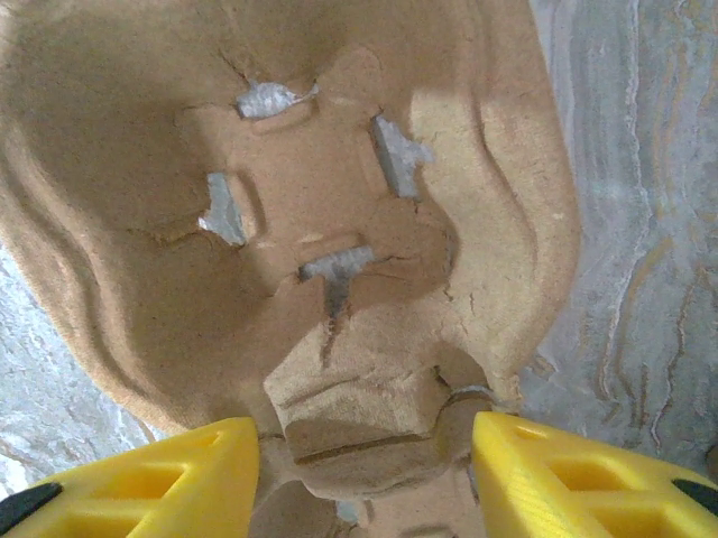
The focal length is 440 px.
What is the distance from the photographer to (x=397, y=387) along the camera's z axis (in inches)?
3.70

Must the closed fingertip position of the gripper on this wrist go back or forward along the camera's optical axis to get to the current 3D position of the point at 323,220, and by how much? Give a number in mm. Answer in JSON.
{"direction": "forward", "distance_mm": 33}

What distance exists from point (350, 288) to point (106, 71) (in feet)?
0.251

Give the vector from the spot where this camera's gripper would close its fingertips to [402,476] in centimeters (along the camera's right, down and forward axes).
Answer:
(0.8, 1.1, 0.3)

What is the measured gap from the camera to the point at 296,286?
0.125 m

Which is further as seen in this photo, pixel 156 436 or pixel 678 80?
pixel 156 436

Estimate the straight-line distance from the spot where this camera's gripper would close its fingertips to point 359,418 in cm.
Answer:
0.4

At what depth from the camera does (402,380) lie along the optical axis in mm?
95

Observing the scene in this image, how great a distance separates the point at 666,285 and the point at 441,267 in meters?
0.066

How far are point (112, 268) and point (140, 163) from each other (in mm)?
28

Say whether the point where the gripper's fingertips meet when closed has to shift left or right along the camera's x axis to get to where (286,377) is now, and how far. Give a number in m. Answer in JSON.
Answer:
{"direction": "left", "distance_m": 0.018}

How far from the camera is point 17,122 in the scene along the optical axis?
0.267 ft

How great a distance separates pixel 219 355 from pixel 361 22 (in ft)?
0.285

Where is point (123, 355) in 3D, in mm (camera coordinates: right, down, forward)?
(-50, 18, 92)

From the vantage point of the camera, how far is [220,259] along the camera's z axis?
121mm

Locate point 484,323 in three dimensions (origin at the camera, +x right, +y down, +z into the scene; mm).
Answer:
(26, 11, 93)

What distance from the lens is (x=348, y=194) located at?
0.405 ft

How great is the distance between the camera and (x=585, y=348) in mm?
132

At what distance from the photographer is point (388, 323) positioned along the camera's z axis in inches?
4.04

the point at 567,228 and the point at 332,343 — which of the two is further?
the point at 332,343

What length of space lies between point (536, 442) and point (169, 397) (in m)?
0.075

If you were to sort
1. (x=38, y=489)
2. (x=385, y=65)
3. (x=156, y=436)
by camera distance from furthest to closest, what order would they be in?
1. (x=156, y=436)
2. (x=385, y=65)
3. (x=38, y=489)

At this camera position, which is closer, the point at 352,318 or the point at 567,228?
the point at 567,228

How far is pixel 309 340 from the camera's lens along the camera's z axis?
104mm

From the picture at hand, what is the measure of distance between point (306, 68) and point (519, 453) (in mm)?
98

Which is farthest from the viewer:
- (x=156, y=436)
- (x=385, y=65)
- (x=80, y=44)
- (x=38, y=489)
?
(x=156, y=436)

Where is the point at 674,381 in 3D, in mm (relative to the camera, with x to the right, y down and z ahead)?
(97, 35, 134)
